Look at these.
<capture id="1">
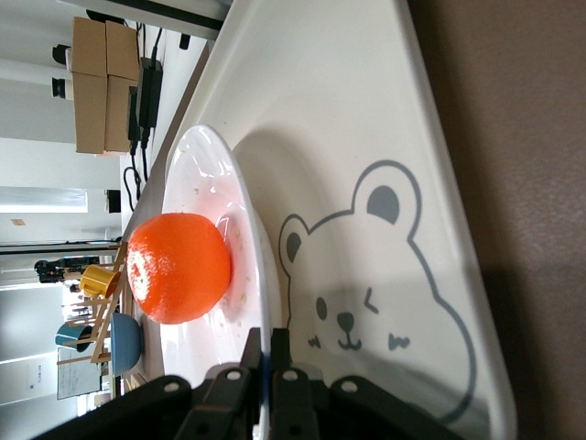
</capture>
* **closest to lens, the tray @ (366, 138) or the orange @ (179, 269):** tray
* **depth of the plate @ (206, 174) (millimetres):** 250
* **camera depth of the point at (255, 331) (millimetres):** 154
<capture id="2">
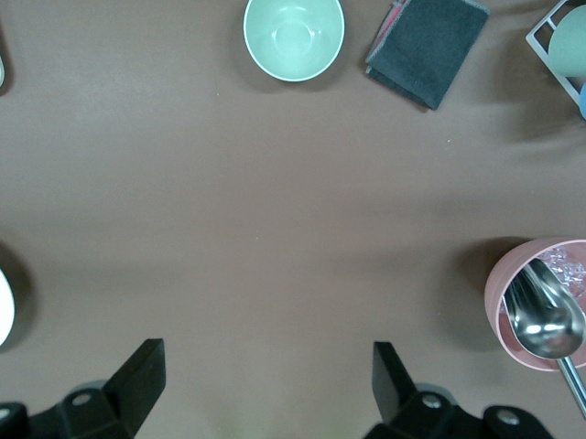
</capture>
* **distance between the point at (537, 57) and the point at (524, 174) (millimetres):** 161
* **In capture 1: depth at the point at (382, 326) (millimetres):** 136
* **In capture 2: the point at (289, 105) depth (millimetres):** 490
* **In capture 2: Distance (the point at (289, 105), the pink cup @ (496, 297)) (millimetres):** 392
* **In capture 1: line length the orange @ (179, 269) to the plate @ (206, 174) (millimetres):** 69
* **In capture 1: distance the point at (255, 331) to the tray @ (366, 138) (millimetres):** 94
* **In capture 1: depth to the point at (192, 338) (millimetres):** 295
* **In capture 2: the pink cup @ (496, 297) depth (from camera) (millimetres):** 488
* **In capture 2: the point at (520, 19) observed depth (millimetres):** 472
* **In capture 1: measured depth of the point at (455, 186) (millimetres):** 110
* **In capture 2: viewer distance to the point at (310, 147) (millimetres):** 505
